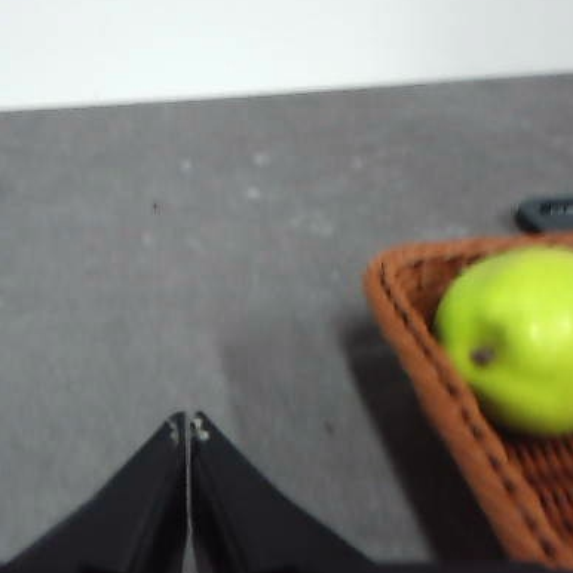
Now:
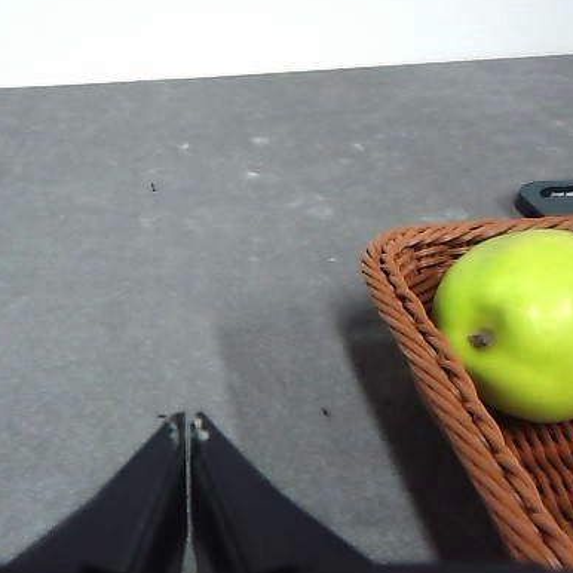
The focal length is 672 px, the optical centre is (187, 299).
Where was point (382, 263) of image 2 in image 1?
[382, 281]
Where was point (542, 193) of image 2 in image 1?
[541, 210]
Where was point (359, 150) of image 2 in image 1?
[360, 168]
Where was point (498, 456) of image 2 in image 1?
[500, 471]
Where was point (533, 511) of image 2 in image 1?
[536, 525]
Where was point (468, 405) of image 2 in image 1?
[469, 421]
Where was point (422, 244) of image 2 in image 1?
[422, 262]
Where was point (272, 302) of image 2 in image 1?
[274, 318]
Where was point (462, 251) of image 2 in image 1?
[462, 269]
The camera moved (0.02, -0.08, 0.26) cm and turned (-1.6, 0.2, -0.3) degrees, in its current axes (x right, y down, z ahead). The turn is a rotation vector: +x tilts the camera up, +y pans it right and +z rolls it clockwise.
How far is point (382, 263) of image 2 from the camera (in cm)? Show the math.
In image 1: (382, 281)
Lens distortion: small
Without the rotation = (382, 281) rotated by (1.6, -0.2, 0.3) degrees = (380, 263)
Parallax in x = 380 - 382 = -2 px, too small to triangulate
Estimated depth ≈ 28.0 cm
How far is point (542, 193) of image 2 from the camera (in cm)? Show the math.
In image 1: (541, 210)
Lens distortion: small
Without the rotation = (541, 210) rotated by (1.6, -0.2, 0.3) degrees = (540, 193)
Parallax in x = 540 - 542 = -2 px, too small to triangulate
Estimated depth ≈ 45.7 cm
